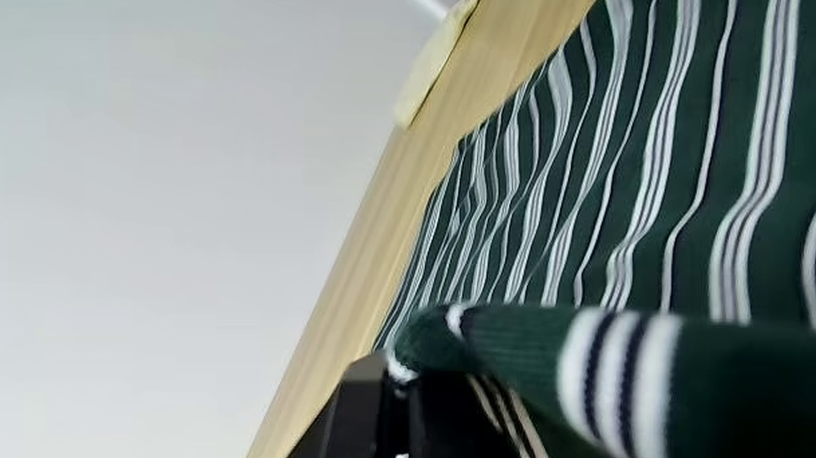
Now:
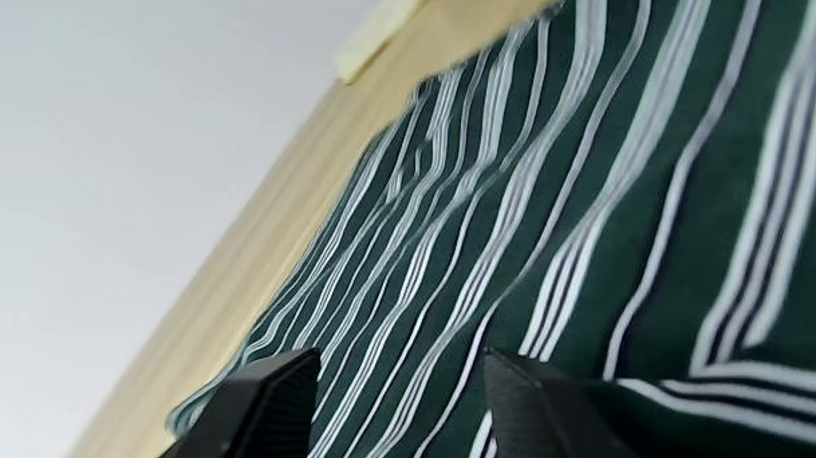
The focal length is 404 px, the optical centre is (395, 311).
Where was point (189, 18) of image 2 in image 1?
[304, 125]
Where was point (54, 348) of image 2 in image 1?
[247, 382]
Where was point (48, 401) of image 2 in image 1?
[247, 421]
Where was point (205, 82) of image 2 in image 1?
[321, 169]
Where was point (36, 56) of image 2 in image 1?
[213, 180]
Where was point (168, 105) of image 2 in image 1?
[298, 192]
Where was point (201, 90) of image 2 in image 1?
[319, 175]
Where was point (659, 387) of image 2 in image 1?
moved
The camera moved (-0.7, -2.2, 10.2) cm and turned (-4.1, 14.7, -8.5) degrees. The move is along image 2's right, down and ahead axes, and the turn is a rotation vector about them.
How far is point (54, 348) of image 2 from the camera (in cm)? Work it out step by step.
Same point in image 1: (247, 382)
Lens distortion: small
With the camera's turn undone = (247, 382) rotated by (4.1, -14.7, 8.5) degrees = (108, 327)
Parallax in x = 108 − 54 = 54 px
Pixels from centre = 108 − 395 = -287 px
Depth = (focal length × move right − pixels from centre × move ahead) / parallax = (404 × (-0.7) − (-287) × 10.2) / 54 = (-282.8 − (-2927.4)) / 54 = 2644.6 / 54 = 49.0 cm
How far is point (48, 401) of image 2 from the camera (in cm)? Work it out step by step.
Same point in image 1: (247, 421)
Lens distortion: small
With the camera's turn undone = (247, 421) rotated by (4.1, -14.7, 8.5) degrees = (103, 370)
Parallax in x = 103 − 48 = 55 px
Pixels from centre = 103 − 395 = -292 px
Depth = (focal length × move right − pixels from centre × move ahead) / parallax = (404 × (-0.7) − (-292) × 10.2) / 55 = (-282.8 − (-2978.4)) / 55 = 2695.6 / 55 = 49.0 cm
